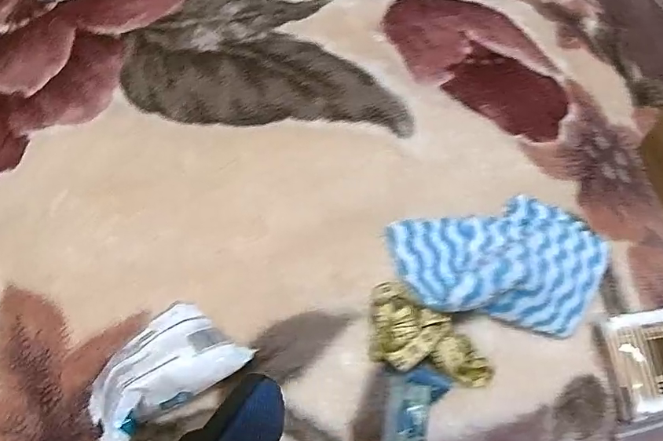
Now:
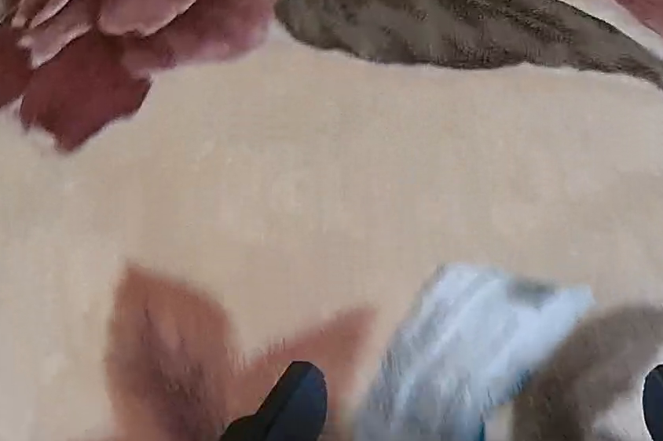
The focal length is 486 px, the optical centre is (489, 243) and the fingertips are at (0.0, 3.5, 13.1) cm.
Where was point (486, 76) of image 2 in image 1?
[256, 132]
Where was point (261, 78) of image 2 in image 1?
[102, 138]
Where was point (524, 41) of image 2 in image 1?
[292, 98]
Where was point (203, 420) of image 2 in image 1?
[47, 385]
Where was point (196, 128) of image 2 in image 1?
[55, 181]
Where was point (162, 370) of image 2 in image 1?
[25, 354]
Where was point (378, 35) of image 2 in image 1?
[187, 99]
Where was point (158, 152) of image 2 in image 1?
[28, 200]
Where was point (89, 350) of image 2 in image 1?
out of view
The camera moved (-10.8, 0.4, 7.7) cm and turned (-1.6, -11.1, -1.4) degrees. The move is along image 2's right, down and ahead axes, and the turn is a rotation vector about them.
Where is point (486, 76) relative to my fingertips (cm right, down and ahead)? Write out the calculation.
Same point in image 1: (256, 132)
Lens distortion: too large to triangulate
Depth by eye ≈ 28.2 cm
Right of the camera ≈ -0.2 cm
Down from the camera ≈ -10.1 cm
Offset = (right, down, depth) - fingertips = (-0.2, -10.1, 28.2) - (0.0, 3.5, 13.1) = (-0.2, -13.6, 15.1) cm
Would closing now pinch that exact spot? no
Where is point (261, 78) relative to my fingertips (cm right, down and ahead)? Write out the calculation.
Same point in image 1: (102, 138)
Lens distortion: too large to triangulate
Depth by eye ≈ 27.0 cm
Right of the camera ≈ -14.4 cm
Down from the camera ≈ -10.4 cm
Offset = (right, down, depth) - fingertips = (-14.4, -10.4, 27.0) - (0.0, 3.5, 13.1) = (-14.4, -13.9, 13.9) cm
Would closing now pinch that exact spot? no
